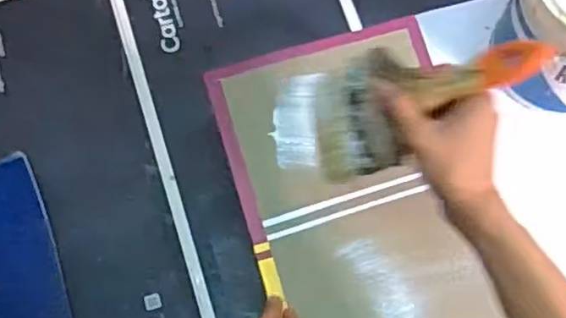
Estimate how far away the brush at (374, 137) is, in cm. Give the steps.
Edge pixels: (329, 181), (542, 42)
Physical size across the line of sight: about 19.7 cm
Apparent size = sqrt((542 - 329)^2 + (181 - 42)^2) = 254 px
Focal length: about 640 px
Distance = focal length * physical size / apparent size = 640 * 19.7 / 254 = 49.6 cm
